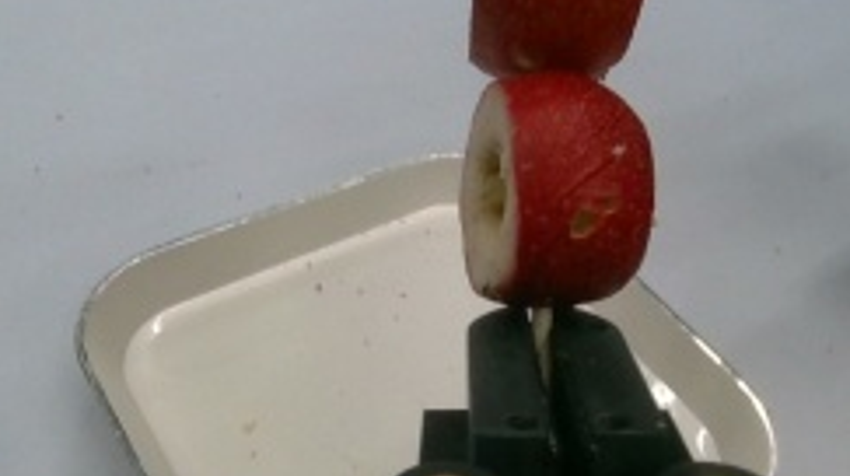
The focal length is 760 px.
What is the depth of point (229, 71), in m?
0.297
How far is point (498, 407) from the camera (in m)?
0.083
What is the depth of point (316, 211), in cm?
23.7
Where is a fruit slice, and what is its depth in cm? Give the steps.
Pixel: (557, 159)
Endpoints: (556, 75), (556, 302)
Apparent size = 302 - 75 = 227 px
Real size ≈ 2.7 cm
Distance from the camera = focal length · real size / apparent size = 760 · 2.7 / 227 = 9.0 cm
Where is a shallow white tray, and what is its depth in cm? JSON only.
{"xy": [271, 334], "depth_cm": 22.0}
